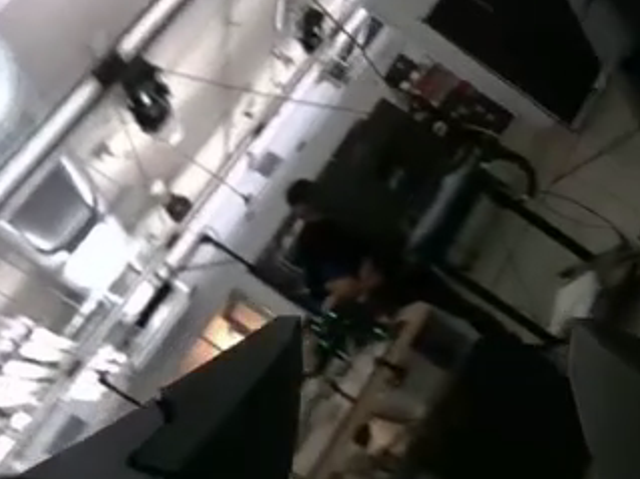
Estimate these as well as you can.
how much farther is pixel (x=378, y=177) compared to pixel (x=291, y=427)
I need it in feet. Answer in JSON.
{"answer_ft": 9.9}

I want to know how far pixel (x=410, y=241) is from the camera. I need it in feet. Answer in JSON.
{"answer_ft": 10.2}

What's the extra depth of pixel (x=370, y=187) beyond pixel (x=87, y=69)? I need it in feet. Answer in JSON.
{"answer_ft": 2.0}

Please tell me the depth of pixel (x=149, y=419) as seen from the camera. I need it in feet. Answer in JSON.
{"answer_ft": 0.2}

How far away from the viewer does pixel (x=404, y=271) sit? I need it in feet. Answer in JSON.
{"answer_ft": 10.5}

